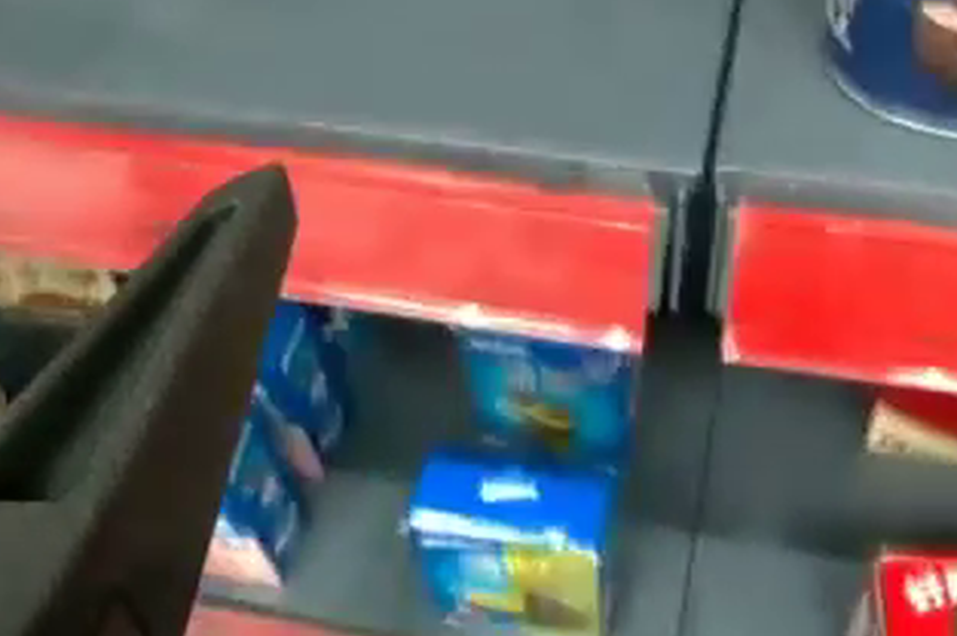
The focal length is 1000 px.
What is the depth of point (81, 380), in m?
0.09
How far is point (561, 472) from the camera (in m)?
0.49
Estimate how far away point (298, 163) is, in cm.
26.0
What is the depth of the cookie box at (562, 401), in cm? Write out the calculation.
Real size ≈ 9.5 cm
Edge pixels: (470, 386), (630, 412)
Size in pixels = √((630 - 470)² + (412 - 386)²) = 162 px
Depth = focal length × real size / size in pixels = 1000 × 9.5 / 162 = 58.6 cm
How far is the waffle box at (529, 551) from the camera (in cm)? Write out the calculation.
Real size ≈ 9.7 cm
Edge pixels: (411, 536), (605, 561)
Size in pixels = √((605 - 411)² + (561 - 536)²) = 196 px
Depth = focal length × real size / size in pixels = 1000 × 9.7 / 196 = 49.5 cm
